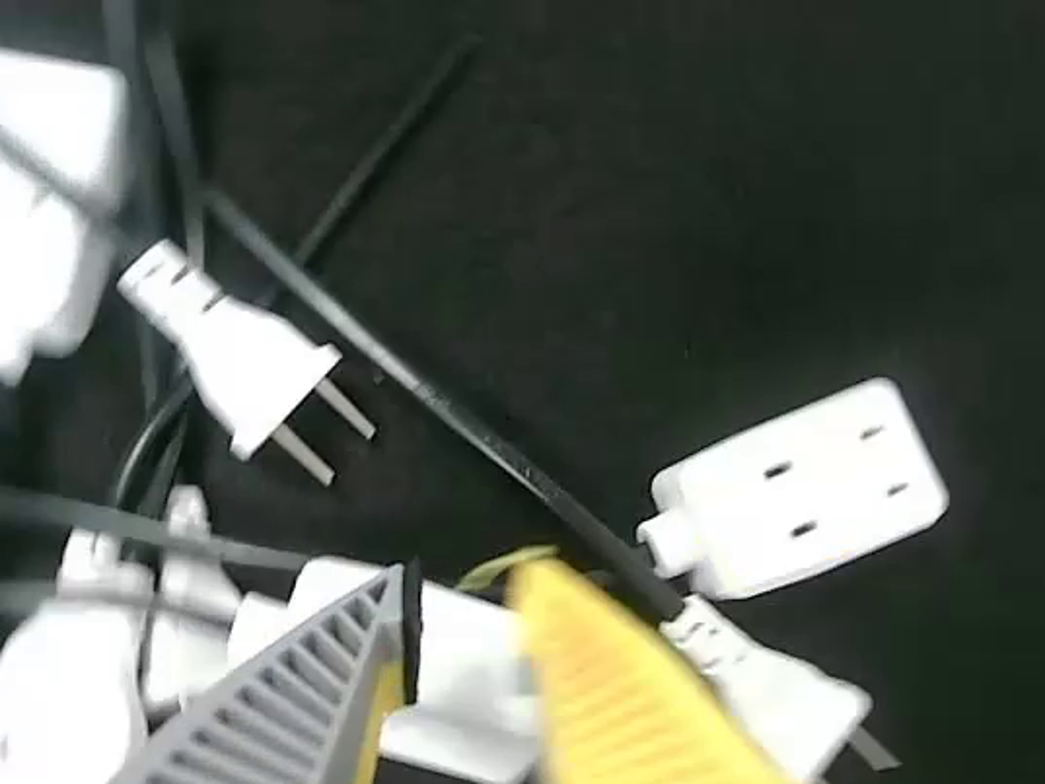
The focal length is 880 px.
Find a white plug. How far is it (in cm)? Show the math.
Position in the image: (808, 491)
Edge pixels: (654, 557), (922, 442)
Size in pixels = sqrt((922 - 654)**2 + (557 - 442)**2) = 292 px
True size ~ 5.4 cm
Depth = focal length * true size / size in pixels = 880 * 5.4 / 292 = 16.3 cm
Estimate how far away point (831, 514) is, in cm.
16.2
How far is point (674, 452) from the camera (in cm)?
18.6
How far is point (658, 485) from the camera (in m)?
0.177
